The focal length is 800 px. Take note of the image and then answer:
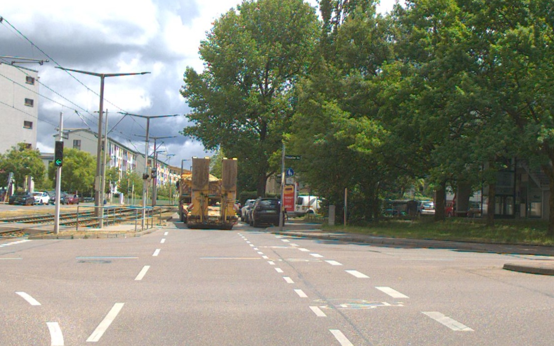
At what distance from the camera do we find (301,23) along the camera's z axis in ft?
257

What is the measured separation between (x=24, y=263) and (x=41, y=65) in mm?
11236

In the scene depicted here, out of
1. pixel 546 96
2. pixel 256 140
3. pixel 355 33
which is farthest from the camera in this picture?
pixel 256 140

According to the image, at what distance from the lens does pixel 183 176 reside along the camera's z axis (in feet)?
185

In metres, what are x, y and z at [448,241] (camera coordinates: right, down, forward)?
(6.62, 2.55, 30.90)

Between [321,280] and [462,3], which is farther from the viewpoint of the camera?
[462,3]

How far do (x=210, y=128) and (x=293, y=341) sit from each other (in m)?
68.7

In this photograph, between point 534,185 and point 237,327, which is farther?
point 534,185

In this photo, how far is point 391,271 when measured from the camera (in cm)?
1654

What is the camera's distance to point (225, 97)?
249ft

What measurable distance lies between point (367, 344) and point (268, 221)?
126ft

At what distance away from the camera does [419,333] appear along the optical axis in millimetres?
8824

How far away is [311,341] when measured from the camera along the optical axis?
27.5 feet

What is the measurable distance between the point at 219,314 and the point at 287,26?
69.5 m

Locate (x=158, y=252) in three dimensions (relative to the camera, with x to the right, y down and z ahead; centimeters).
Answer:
(-318, 204, 2135)

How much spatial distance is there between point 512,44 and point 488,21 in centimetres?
346

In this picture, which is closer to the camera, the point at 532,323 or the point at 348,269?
the point at 532,323

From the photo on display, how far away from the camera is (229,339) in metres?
8.34

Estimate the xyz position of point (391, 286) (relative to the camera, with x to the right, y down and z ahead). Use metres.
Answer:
(1.94, 1.84, 13.60)

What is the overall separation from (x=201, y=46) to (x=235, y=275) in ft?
216

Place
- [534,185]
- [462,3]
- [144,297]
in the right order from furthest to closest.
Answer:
[534,185] > [462,3] > [144,297]

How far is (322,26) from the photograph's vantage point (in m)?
79.3

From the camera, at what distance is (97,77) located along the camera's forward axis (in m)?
56.2
